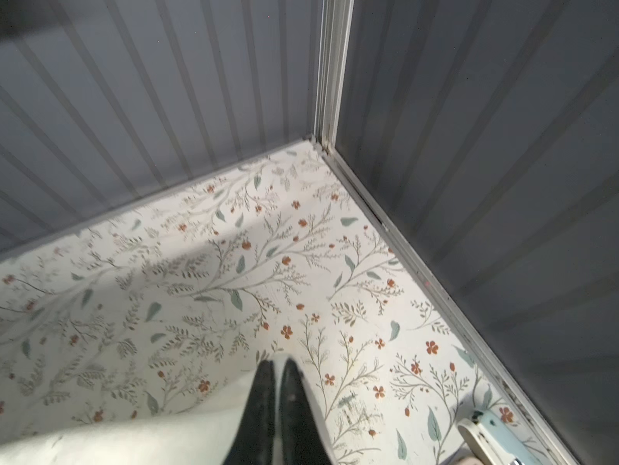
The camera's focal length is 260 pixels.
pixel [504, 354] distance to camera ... 16.0 inches
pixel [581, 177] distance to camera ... 9.8 inches
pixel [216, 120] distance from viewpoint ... 18.3 inches
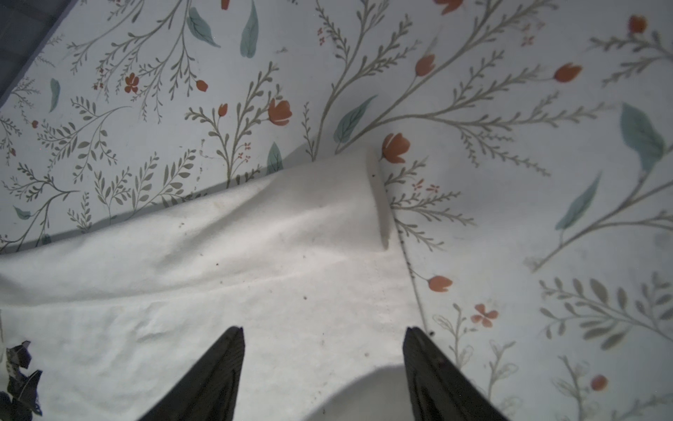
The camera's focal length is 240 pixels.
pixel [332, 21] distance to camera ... 5.3 inches
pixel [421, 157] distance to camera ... 5.1 inches
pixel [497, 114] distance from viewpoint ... 4.6 inches
